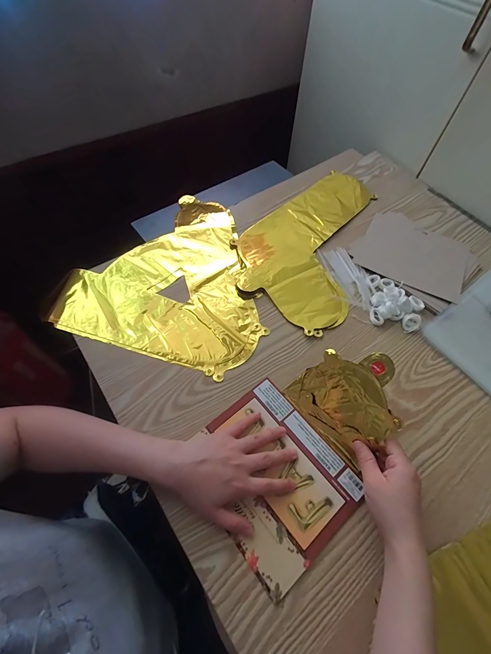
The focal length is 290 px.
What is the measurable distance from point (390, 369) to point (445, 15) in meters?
1.214

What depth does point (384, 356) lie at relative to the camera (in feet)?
1.168

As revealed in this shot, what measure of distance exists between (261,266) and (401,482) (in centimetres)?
38.4

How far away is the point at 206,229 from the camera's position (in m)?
0.593

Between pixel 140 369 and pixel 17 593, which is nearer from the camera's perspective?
pixel 17 593

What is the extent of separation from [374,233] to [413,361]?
0.929ft

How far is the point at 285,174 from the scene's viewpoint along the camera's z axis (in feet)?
2.470

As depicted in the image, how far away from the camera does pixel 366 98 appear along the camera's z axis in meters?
1.093

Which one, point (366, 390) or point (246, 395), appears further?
point (246, 395)

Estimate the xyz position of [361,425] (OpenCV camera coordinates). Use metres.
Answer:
(0.142, 0.121, 0.358)

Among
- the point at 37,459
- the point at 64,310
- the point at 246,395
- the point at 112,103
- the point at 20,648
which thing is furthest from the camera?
the point at 112,103

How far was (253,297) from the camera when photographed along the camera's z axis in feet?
1.679

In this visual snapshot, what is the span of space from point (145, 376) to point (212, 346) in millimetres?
107

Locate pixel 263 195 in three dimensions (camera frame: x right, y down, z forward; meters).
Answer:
(0.041, -0.295, 0.655)

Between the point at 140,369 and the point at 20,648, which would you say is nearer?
the point at 20,648

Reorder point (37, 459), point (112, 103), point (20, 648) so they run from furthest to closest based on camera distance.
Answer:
point (112, 103) → point (37, 459) → point (20, 648)

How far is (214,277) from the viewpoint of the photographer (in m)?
0.528

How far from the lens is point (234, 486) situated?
0.334 m

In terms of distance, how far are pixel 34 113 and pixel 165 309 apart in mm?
725

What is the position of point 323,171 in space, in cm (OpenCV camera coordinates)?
(18.6, -37.0, 69.2)

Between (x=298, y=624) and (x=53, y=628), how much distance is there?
0.232 m

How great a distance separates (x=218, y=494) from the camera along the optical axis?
330 mm

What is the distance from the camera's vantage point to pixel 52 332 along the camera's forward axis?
1199 mm
